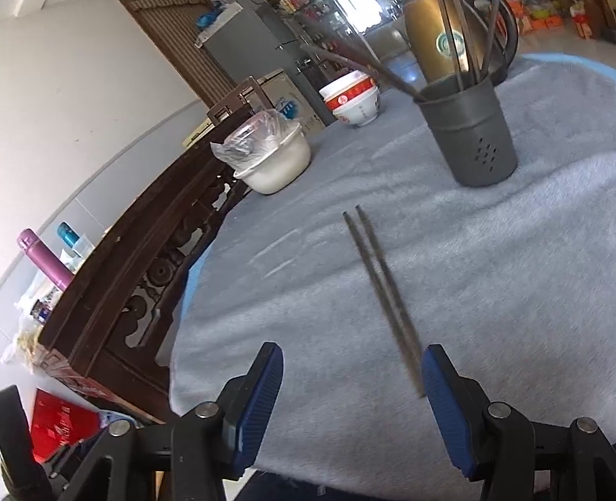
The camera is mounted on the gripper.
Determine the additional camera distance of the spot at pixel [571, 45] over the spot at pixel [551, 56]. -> about 120.7 centimeters
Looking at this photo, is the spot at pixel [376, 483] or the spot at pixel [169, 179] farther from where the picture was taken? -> the spot at pixel [169, 179]
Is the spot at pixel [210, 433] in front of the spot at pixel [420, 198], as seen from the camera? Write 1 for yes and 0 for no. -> 1
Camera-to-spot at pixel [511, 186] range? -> about 24.3 centimeters
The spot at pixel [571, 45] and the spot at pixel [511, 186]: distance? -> about 304.0 centimeters
